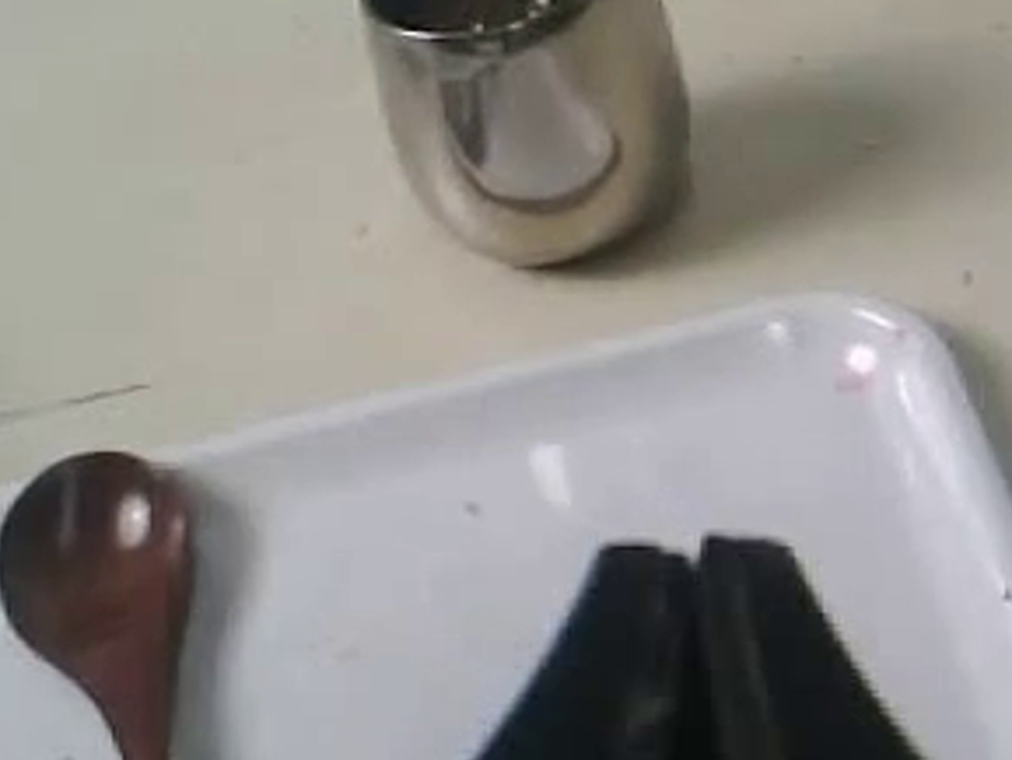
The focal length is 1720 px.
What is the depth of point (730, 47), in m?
0.488
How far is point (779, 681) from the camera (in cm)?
9.5
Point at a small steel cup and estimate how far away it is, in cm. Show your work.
Pixel: (523, 75)
Opposite edges: (385, 122), (670, 37)
Span in pixels = sqrt((670 - 385)^2 + (122 - 37)^2) = 297 px
True span ≈ 7.0 cm
Distance from the camera = focal length * true span / span in pixels = 1720 * 7.0 / 297 = 40.5 cm
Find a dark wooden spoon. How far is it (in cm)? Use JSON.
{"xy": [117, 663], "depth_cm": 34.0}
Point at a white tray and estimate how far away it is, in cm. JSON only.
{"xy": [747, 418], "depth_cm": 37.0}
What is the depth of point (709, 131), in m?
0.458
